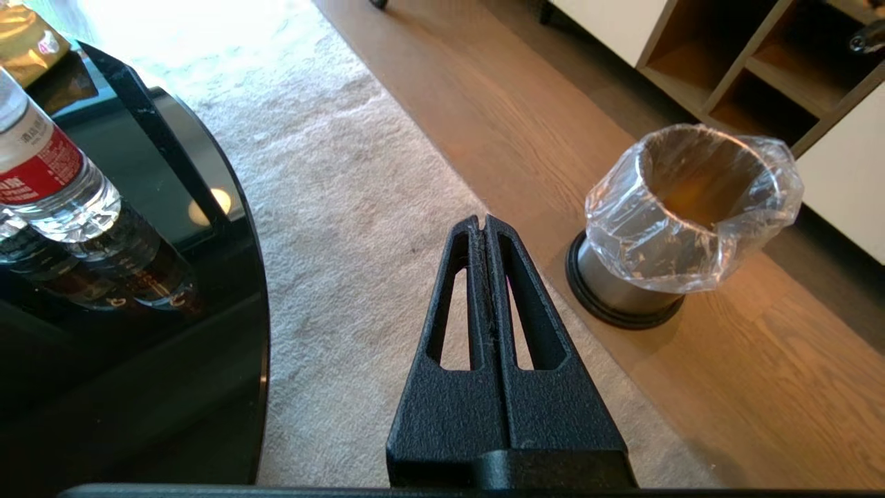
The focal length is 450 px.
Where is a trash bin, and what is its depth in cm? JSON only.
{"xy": [695, 198], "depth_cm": 74.0}
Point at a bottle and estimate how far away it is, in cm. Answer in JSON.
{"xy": [57, 191], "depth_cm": 32.9}
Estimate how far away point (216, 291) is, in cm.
36.3
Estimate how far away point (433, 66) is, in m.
1.191
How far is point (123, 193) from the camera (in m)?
0.404
